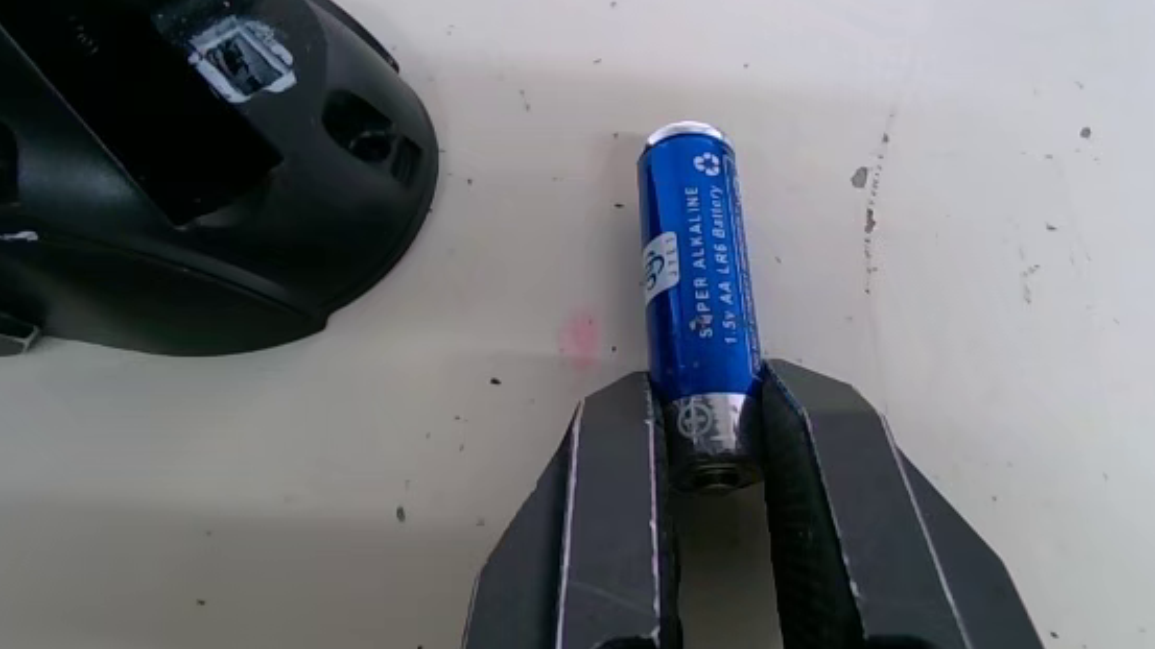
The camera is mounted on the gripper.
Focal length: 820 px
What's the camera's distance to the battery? The battery appears at a camera distance of 9.5 centimeters.
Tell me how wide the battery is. A gripper closing on the battery needs an opening of about 1.3 centimeters.
